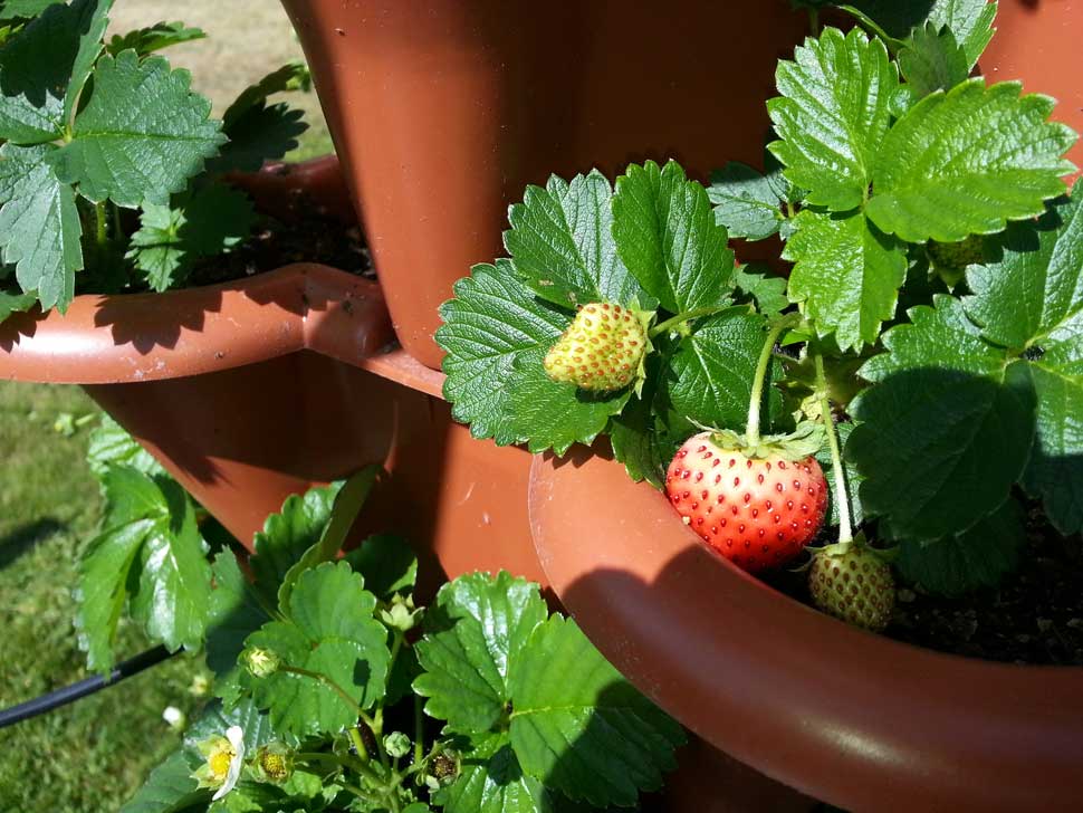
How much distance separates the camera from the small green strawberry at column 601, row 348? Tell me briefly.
Its depth is about 28.5 cm.
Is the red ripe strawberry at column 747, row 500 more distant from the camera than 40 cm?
No
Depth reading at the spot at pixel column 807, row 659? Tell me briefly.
It's about 26.2 cm away.
